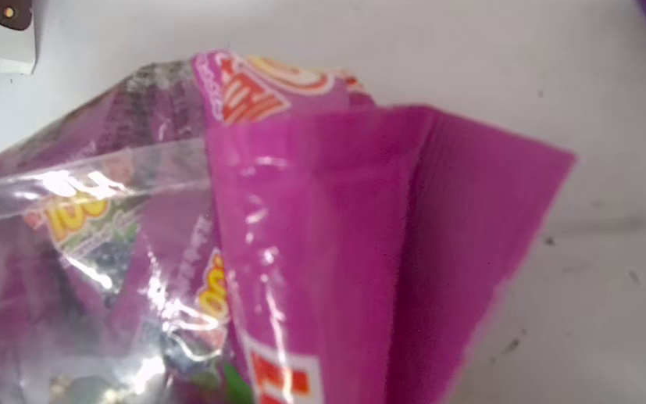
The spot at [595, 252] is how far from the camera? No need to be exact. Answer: Roughly 0.10 metres from the viewpoint.
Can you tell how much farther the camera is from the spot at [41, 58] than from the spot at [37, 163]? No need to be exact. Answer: Looks like 0.10 metres.
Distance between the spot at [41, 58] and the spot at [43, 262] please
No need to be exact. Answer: About 0.13 metres apart.
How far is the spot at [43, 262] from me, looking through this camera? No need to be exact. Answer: It's 0.09 metres away.
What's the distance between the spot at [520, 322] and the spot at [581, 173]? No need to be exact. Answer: My estimate is 0.03 metres.
